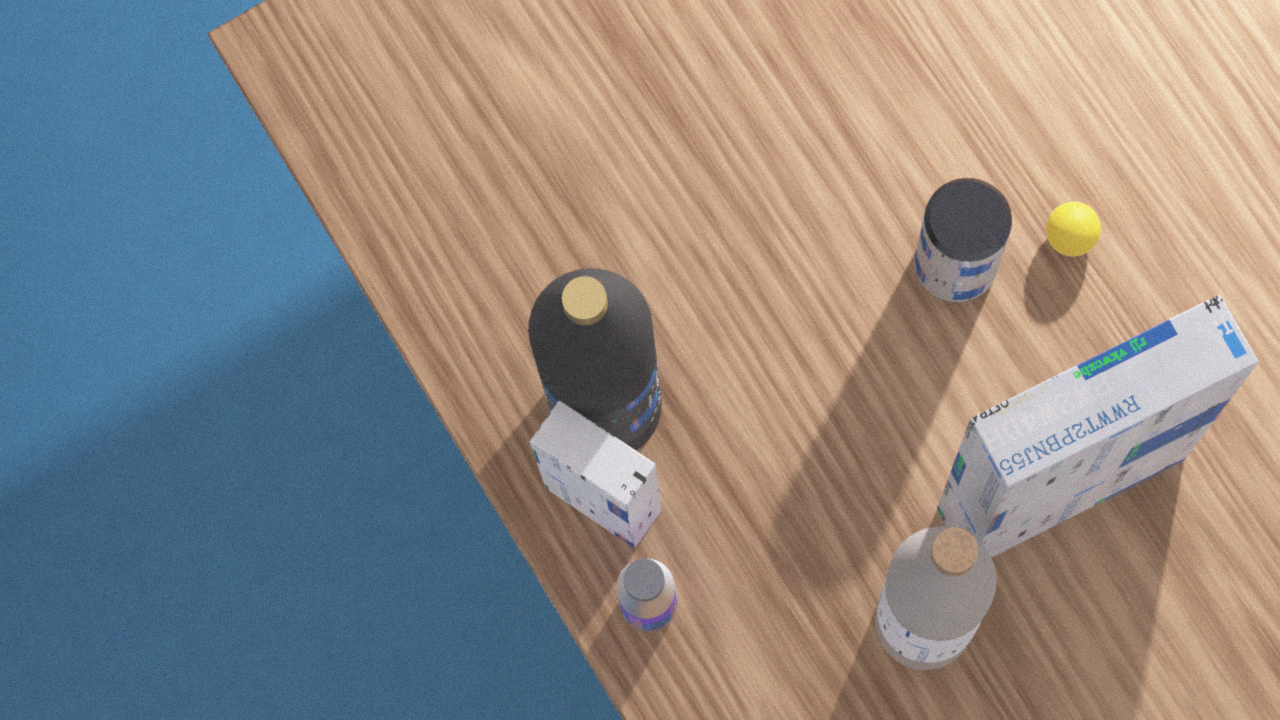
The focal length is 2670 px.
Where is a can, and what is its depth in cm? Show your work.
Location: (962, 239)
Edges: (921, 226), (1002, 253)
Size in the image = √((1002 − 921)² + (253 − 226)²) = 85 px
Real size ≈ 6.3 cm
Depth = focal length × real size ÷ size in the image = 2670 × 6.3 ÷ 85 = 197.9 cm
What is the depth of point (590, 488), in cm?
194.5
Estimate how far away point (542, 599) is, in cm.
294.2
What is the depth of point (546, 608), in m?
2.940
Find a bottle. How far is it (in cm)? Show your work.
Location: (647, 595)
Edges: (618, 596), (675, 596)
Size in the image = 675 − 618 = 57 px
Real size ≈ 4.2 cm
Depth = focal length × real size ÷ size in the image = 2670 × 4.2 ÷ 57 = 196.7 cm
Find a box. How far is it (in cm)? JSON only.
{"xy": [597, 473], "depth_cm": 192.0}
